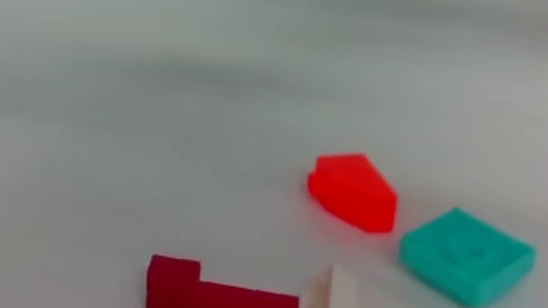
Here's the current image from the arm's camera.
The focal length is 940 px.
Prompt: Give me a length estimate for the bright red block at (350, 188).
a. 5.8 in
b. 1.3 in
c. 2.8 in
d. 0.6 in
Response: b.

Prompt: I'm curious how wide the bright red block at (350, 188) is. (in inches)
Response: 0.9 in

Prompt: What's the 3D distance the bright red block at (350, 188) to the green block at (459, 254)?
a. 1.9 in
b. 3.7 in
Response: a.

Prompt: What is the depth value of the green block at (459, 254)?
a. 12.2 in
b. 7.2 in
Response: a.

